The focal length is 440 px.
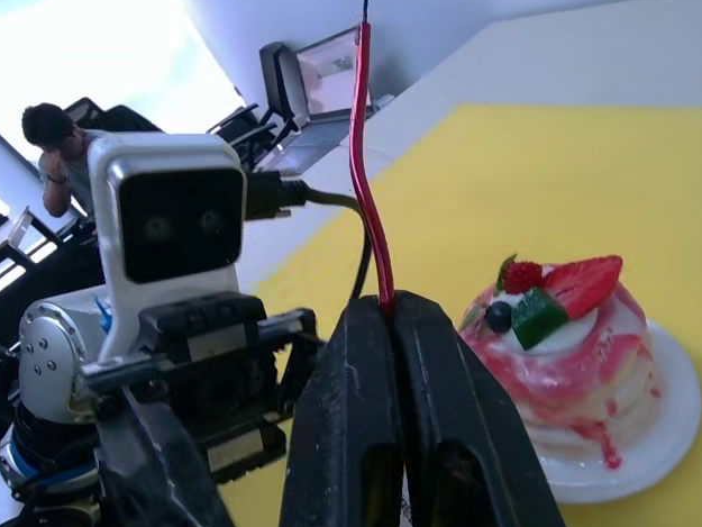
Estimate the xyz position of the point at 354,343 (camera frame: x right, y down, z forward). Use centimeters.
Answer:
(0.1, 1.3, 7.4)

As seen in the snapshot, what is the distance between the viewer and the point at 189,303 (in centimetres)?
15.0

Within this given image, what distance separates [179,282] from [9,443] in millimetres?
189

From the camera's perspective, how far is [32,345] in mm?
228

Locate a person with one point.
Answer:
(51, 139)

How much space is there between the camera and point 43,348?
0.223m

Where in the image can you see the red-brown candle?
(358, 155)

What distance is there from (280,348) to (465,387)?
0.104 meters

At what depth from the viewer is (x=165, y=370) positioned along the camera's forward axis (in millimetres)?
133

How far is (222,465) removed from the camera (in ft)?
0.472

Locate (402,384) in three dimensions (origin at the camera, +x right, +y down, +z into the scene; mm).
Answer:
(9, 20, 72)

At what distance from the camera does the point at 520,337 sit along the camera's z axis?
198 mm

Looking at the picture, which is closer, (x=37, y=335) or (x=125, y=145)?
(x=125, y=145)

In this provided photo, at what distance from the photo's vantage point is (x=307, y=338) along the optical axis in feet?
0.542

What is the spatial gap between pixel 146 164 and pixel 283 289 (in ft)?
1.131

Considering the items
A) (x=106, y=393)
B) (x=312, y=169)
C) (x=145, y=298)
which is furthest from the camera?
(x=312, y=169)

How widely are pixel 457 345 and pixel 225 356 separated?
0.310 feet

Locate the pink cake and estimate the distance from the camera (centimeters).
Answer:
(564, 342), 19.2 centimeters

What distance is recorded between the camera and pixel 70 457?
24.8 centimetres

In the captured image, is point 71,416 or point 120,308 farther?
point 71,416
